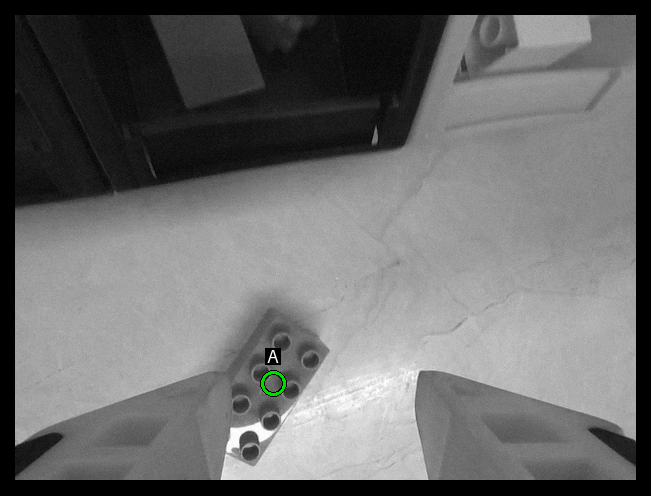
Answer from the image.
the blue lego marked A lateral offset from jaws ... Left 0.8 inches.
